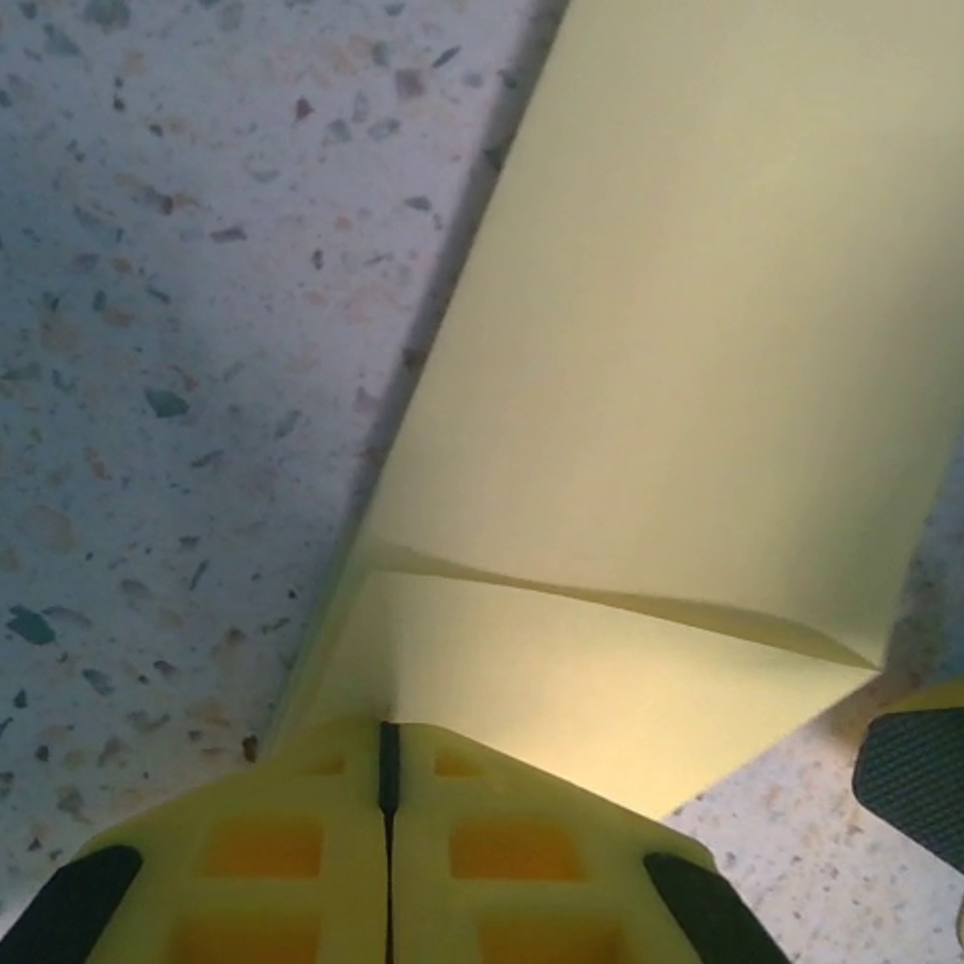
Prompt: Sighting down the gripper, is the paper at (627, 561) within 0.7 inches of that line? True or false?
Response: false

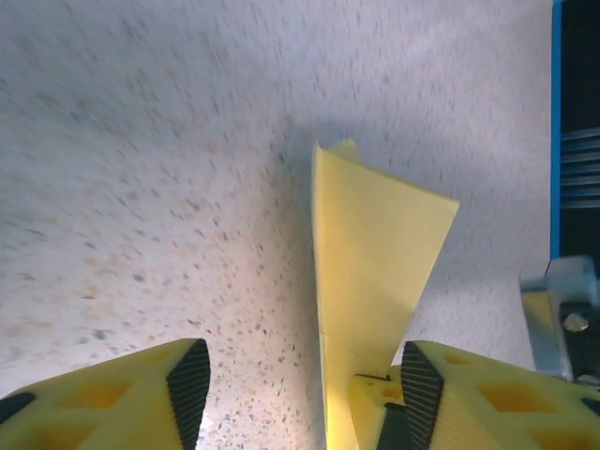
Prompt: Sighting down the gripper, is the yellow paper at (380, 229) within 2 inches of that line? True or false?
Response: true

